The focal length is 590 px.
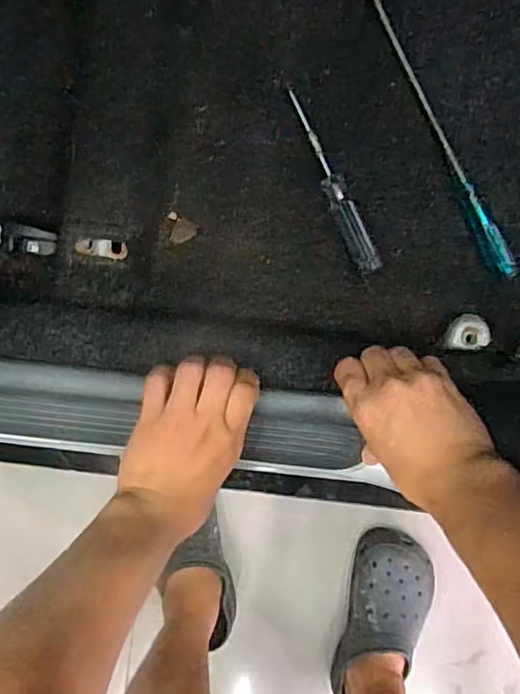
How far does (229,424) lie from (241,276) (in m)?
0.166

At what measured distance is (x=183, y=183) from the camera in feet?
1.874

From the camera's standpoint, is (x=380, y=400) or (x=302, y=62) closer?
(x=380, y=400)

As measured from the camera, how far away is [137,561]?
38.2 cm

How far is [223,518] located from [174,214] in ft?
1.489

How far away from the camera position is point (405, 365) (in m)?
0.439

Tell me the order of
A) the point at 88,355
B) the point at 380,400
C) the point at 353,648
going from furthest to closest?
the point at 353,648 → the point at 88,355 → the point at 380,400

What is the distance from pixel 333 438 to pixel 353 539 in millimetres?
371

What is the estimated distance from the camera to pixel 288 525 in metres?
0.831

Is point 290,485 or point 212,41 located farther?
point 290,485

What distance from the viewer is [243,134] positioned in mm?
588

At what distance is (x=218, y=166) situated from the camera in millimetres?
581

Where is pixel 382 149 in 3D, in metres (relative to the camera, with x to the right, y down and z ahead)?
(0.123, -0.199, 0.597)

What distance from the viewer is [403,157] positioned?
59.9 centimetres

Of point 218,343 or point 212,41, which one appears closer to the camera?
point 218,343

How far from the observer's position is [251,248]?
57.2 centimetres

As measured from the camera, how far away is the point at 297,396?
1.635 feet

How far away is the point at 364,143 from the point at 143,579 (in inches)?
17.70

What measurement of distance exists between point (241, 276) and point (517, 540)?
336 mm

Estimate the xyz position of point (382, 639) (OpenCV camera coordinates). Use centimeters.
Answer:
(16.1, 38.5, 78.3)

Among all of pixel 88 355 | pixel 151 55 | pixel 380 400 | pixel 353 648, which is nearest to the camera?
pixel 380 400

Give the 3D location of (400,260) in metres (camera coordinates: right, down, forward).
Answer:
(0.146, -0.090, 0.619)

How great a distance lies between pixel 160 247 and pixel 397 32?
32.2 cm
